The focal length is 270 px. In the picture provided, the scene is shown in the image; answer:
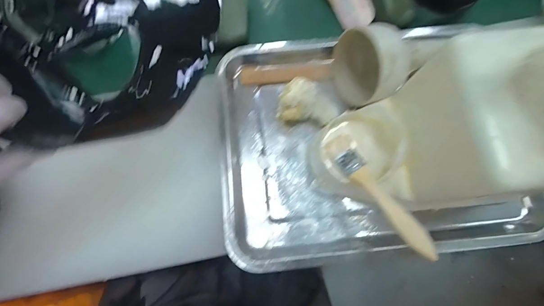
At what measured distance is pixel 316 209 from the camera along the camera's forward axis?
0.335m

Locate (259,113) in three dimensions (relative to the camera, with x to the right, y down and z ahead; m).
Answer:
(-0.017, -0.055, 0.373)

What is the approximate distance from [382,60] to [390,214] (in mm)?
160

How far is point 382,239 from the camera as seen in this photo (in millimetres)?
317

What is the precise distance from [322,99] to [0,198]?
0.421m

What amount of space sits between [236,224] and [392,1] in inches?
15.93

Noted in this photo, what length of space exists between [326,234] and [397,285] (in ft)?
3.044

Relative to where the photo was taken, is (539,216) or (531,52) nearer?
(531,52)

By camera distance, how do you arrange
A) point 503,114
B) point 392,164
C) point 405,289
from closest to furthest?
point 503,114 → point 392,164 → point 405,289

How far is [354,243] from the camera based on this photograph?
0.320 metres

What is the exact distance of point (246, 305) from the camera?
0.414m

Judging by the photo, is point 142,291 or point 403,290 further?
point 403,290

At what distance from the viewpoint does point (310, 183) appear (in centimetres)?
34.4

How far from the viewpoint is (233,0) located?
0.429 metres

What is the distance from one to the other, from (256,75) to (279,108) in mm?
69

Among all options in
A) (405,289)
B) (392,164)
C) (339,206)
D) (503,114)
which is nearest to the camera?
(503,114)

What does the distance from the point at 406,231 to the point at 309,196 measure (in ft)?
0.412

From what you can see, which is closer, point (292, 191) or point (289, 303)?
point (292, 191)

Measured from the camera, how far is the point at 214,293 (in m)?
0.443

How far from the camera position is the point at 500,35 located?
0.211 meters

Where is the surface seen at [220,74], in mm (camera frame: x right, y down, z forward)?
(-70, -107, 366)

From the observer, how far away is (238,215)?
32.5cm

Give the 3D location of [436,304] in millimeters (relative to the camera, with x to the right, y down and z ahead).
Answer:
(606, 561, 993)
